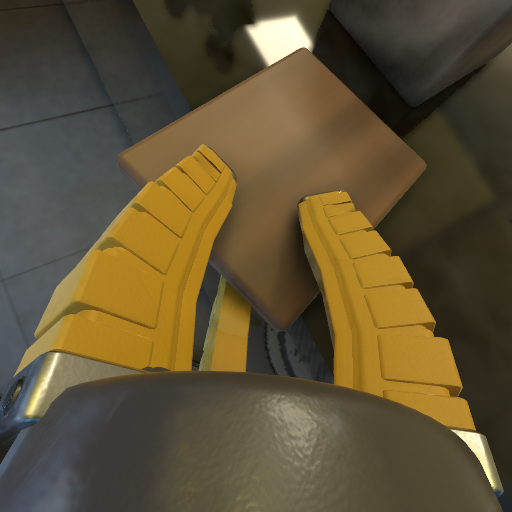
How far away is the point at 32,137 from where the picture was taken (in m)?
1.181

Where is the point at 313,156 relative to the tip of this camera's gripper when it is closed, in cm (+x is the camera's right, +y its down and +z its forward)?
(2.9, -3.5, 1.4)

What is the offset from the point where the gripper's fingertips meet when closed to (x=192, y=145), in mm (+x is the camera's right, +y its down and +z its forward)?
(-30, -35, -2)

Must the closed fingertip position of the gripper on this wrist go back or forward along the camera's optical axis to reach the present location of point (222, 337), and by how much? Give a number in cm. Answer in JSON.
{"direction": "back", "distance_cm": 2.0}

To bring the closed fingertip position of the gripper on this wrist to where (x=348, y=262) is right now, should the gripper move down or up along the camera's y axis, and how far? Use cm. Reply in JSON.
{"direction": "down", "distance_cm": 1.9}

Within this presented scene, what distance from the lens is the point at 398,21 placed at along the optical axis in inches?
7.14

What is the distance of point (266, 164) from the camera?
0.140 meters

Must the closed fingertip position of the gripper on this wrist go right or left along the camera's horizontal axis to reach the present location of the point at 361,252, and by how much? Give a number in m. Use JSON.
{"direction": "right", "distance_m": 0.033}

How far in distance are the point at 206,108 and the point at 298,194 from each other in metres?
0.062

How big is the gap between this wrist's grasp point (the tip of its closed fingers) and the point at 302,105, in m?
0.074

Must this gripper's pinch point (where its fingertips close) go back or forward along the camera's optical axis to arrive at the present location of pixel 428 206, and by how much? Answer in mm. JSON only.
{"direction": "forward", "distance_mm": 50}

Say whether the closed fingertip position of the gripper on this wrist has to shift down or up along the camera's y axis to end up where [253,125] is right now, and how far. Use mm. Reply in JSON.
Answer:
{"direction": "up", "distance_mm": 50}

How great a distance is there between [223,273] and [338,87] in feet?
0.434

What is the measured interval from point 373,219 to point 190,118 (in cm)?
10.3

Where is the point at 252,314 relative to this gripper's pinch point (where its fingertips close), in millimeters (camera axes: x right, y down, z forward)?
(-9, 149, 516)

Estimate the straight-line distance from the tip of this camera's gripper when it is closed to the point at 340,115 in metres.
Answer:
0.084

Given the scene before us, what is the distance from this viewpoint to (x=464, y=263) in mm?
180

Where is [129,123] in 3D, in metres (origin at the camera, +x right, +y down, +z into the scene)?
(-0.490, -0.513, 1.111)

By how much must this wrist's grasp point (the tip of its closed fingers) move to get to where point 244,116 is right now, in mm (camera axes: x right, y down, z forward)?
(-7, -54, 11)

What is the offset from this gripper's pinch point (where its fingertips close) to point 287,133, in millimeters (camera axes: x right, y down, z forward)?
(16, -47, 14)
